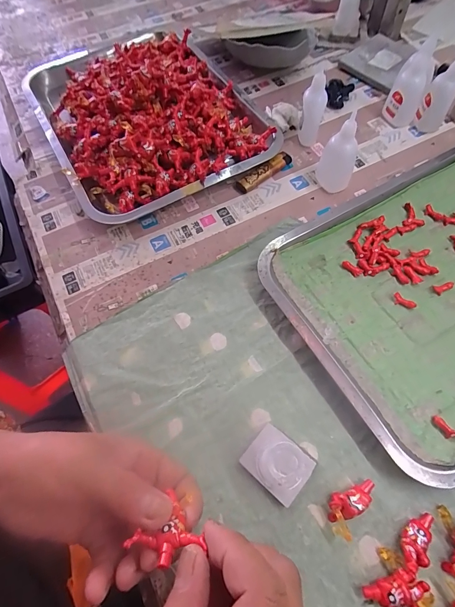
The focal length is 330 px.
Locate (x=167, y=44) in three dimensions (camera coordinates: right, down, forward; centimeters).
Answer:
(-9.0, -38.4, 49.2)

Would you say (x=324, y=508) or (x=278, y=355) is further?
(x=278, y=355)

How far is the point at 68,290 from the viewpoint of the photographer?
0.356m

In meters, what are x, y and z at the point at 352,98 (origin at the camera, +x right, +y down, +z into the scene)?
(0.177, -0.292, 0.471)

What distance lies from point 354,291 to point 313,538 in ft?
0.733

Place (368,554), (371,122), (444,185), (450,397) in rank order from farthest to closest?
(371,122) > (444,185) > (450,397) > (368,554)

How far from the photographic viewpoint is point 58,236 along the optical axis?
1.272ft

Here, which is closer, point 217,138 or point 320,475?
point 320,475

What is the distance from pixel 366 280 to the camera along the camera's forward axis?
1.147 feet

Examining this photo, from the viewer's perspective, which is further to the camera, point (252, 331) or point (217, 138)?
point (217, 138)

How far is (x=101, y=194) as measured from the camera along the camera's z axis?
0.405 meters

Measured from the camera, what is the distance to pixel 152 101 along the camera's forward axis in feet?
1.367

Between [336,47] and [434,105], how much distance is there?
0.683 ft

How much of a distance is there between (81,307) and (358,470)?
301 millimetres

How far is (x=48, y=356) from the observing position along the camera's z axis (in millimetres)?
1123

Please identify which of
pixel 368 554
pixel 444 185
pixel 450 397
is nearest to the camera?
pixel 368 554

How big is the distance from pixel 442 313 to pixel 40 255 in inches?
17.21

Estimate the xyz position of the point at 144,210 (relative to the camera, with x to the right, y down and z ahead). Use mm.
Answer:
(-92, -104, 368)

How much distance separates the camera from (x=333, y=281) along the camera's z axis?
0.349 m

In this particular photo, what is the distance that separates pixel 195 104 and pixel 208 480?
432mm

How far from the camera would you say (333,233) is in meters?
0.366

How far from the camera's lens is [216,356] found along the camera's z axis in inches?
12.55

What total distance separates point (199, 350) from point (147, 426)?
82 mm
